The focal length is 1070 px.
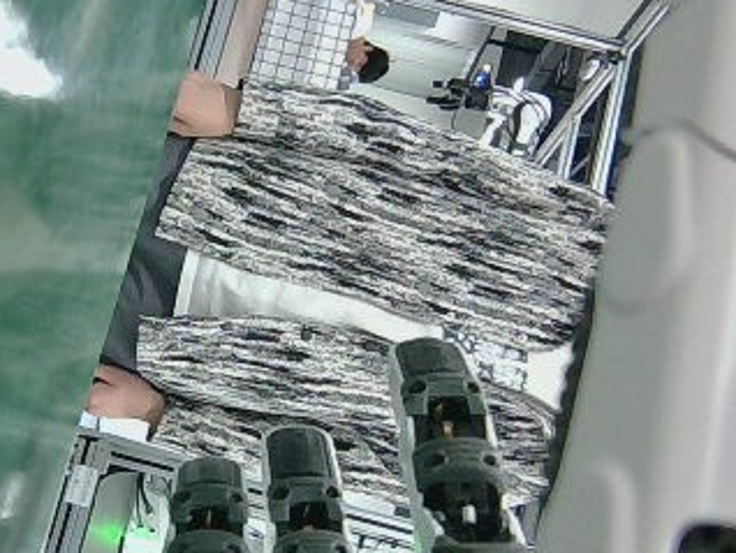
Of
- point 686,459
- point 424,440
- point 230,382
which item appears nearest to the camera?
point 686,459

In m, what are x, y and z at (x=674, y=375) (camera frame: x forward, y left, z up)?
(0.079, -0.022, -0.007)

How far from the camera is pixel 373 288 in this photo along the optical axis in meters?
1.373

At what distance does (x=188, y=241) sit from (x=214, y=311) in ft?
0.308

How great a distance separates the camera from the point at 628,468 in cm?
7.9

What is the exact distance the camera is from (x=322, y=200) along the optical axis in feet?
4.522

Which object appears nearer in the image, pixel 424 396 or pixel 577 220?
pixel 424 396

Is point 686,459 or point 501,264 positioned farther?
point 501,264

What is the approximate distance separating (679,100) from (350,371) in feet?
4.233

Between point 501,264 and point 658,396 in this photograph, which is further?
point 501,264

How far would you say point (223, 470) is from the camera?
0.774ft

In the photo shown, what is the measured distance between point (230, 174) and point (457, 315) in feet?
1.114

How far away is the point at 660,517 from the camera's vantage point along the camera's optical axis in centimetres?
7.8

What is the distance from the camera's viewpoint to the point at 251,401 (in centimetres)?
137.2

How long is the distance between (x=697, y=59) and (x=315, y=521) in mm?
173

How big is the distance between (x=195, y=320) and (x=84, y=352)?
1.069 m

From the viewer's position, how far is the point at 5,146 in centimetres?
17.1

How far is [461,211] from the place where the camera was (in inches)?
55.59

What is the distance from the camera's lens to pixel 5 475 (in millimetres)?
236

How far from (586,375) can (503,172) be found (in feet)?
4.480

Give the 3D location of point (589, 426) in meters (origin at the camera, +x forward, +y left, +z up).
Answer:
(0.083, -0.016, -0.011)

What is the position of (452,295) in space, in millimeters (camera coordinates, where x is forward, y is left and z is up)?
(1392, -106, -24)

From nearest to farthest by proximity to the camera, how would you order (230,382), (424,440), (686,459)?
1. (686,459)
2. (424,440)
3. (230,382)
